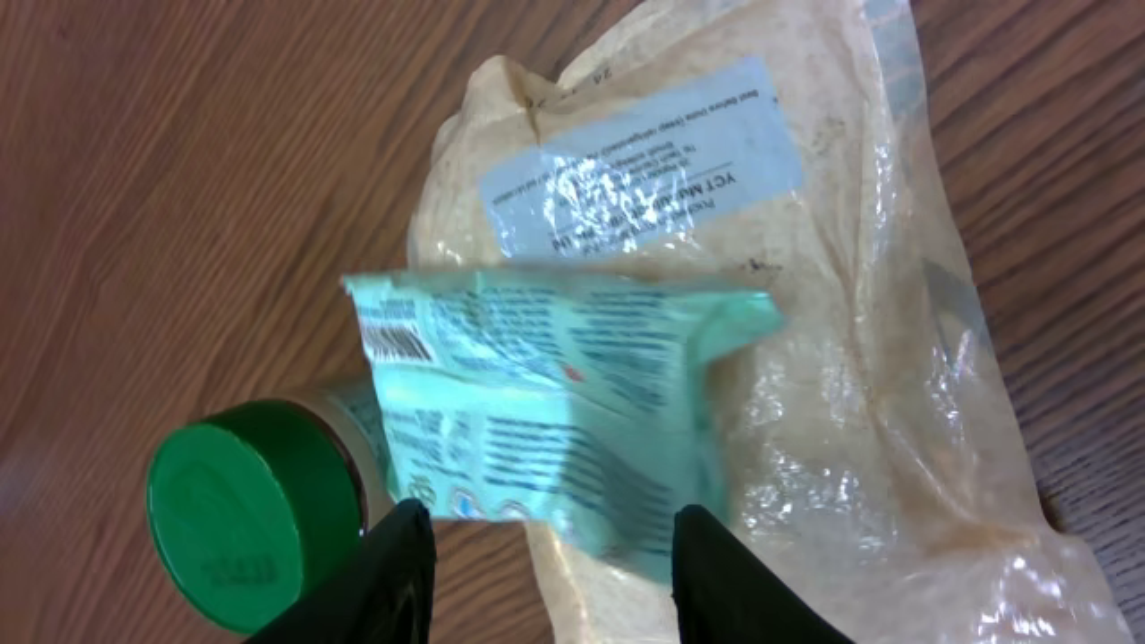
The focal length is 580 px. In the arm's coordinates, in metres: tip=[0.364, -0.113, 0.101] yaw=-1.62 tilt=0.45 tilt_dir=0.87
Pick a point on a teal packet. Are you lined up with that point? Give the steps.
Teal packet: at (539, 365)
Going straight down, the gripper lands at: (639, 436)
Offset right in the picture: about -0.024 m
Offset up in the picture: about 0.016 m
Picture right, in the arm's axes = (cos(yaw), sin(yaw)) = (cos(-1.62), sin(-1.62)) = (-0.049, -0.999)
Picture up, in the arm's axes = (-sin(yaw), cos(yaw)) = (0.999, -0.049)
Move = offset right * picture right + offset up * picture up = -0.024 * (-0.049, -0.999) + 0.016 * (0.999, -0.049) = (0.017, 0.023) m
New position = tip + move = (0.364, -0.113) + (0.017, 0.023) = (0.381, -0.090) m
Length of the move = sqrt(0.017^2 + 0.023^2) = 0.029 m
Lined up (within 0.02 m)? 0.029 >= 0.02, so no
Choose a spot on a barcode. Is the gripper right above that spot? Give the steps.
Barcode: at (390, 342)
Going straight down, the gripper lands at: (639, 436)
Offset right in the picture: about -0.070 m
Offset up in the picture: about 0.018 m
Picture right, in the arm's axes = (cos(yaw), sin(yaw)) = (cos(-1.62), sin(-1.62)) = (-0.049, -0.999)
Picture up, in the arm's axes = (-sin(yaw), cos(yaw)) = (0.999, -0.049)
Move = offset right * picture right + offset up * picture up = -0.070 * (-0.049, -0.999) + 0.018 * (0.999, -0.049) = (0.021, 0.069) m
New position = tip + move = (0.364, -0.113) + (0.021, 0.069) = (0.385, -0.044) m
Length of the move = sqrt(0.021^2 + 0.069^2) = 0.072 m
Lined up (within 0.02 m)? 0.072 >= 0.02, so no
